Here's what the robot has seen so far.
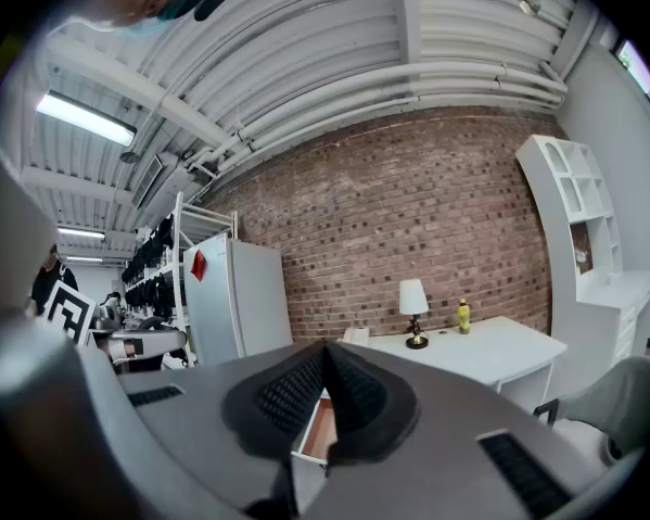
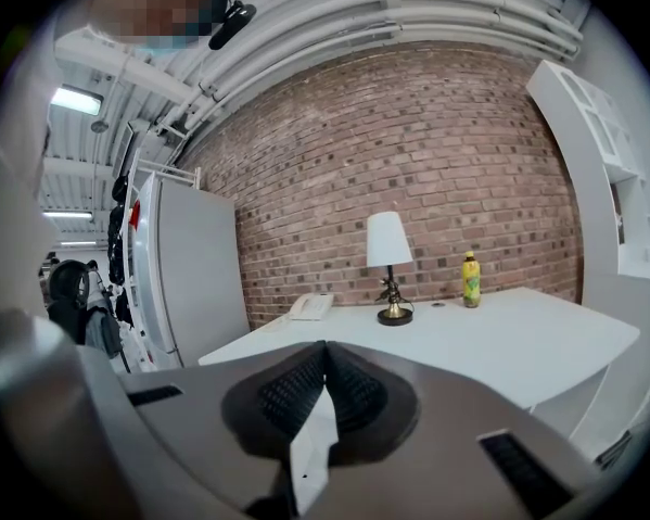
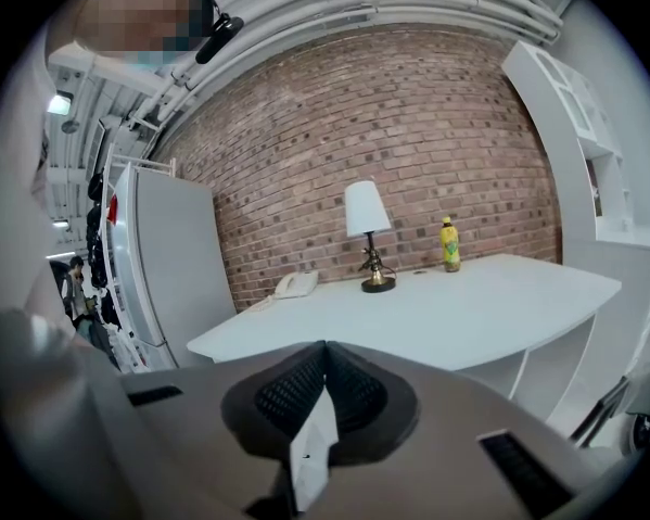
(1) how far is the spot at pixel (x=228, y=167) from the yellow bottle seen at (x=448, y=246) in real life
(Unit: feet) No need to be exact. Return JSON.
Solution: {"answer_ft": 4}
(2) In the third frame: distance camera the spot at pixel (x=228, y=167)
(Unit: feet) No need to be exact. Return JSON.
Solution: {"answer_ft": 3}
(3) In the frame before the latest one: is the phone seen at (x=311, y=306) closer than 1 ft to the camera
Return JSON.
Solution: {"answer": false}
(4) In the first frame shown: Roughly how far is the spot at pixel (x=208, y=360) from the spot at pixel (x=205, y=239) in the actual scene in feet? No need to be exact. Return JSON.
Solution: {"answer_ft": 4}
